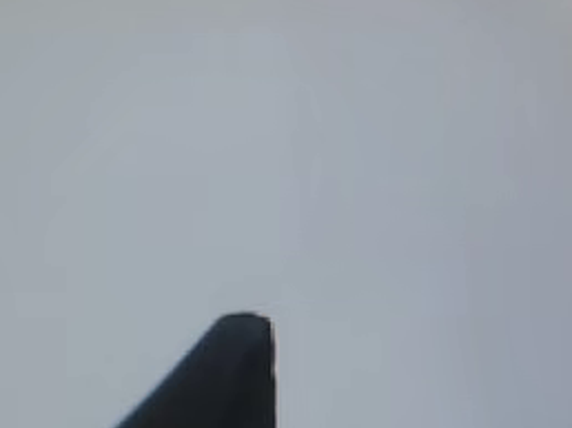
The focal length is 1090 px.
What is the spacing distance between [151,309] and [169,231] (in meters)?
0.029

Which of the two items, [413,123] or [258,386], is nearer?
[258,386]

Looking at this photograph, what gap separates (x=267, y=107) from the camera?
0.413 meters

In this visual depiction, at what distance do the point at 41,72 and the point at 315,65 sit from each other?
10.7cm

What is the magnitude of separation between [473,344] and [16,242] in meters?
0.162

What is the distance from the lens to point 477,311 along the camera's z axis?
360mm

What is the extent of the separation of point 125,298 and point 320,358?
0.070m

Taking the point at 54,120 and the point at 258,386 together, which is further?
the point at 54,120

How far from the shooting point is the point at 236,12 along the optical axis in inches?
17.29

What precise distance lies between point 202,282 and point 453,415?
0.315ft

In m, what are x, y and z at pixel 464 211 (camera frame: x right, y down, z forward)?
(0.062, 0.000, 0.379)

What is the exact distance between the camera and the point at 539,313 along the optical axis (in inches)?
14.02

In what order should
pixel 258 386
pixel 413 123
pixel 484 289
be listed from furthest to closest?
pixel 413 123 → pixel 484 289 → pixel 258 386

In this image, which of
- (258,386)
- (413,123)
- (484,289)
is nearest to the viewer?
(258,386)

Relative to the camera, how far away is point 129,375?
0.366 m

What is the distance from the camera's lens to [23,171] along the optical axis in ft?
1.352

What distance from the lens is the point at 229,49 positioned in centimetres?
43.0

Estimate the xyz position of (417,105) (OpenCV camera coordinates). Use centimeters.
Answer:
(4.9, -4.0, 40.5)

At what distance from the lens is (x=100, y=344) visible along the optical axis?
0.373 m

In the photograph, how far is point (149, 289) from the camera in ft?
1.249

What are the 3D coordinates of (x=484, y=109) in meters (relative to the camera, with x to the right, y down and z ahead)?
(0.074, -0.038, 0.400)

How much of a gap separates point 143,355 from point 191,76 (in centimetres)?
11.4
